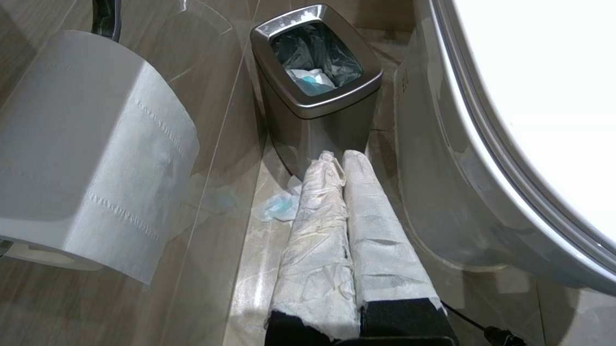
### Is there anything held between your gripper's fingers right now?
No, nothing that I can see

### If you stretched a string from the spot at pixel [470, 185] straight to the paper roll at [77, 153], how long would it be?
The distance from the spot at pixel [470, 185] to the paper roll at [77, 153] is 39.4 cm.

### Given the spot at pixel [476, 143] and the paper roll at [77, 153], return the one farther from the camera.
Of the spot at pixel [476, 143] and the paper roll at [77, 153], the one sitting further away is the spot at pixel [476, 143].

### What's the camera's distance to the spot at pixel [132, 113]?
The z-distance from the camera to the spot at pixel [132, 113] is 16.0 cm.

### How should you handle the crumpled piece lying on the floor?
Pinch it gently so it doesn't tear

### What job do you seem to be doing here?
I seem to be tidying up a bathroom, probably putting litter from the floor into the bin.

